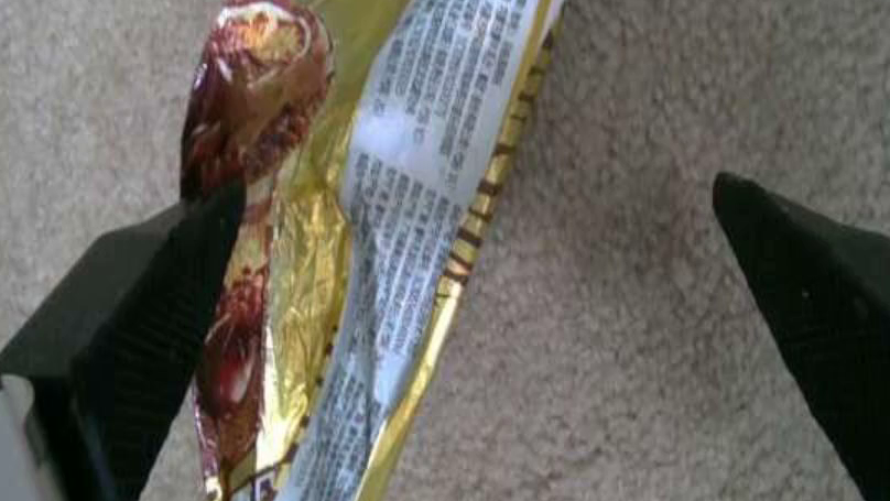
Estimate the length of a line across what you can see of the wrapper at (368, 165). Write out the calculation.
True size ≈ 6.7 cm
Opposite edges: (191, 99), (491, 212)
Apparent size = sqrt((491 - 191)^2 + (212 - 99)^2) = 321 px
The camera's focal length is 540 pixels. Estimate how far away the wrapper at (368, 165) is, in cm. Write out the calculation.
Depth = focal length * true size / apparent size = 540 * 6.7 / 321 = 11.3 cm
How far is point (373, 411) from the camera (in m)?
0.127
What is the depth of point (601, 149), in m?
0.133
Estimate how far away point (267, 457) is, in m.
0.126
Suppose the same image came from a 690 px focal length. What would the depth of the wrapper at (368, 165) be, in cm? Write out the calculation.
Depth = focal length * true size / apparent size = 690 * 6.7 / 321 = 14.4 cm
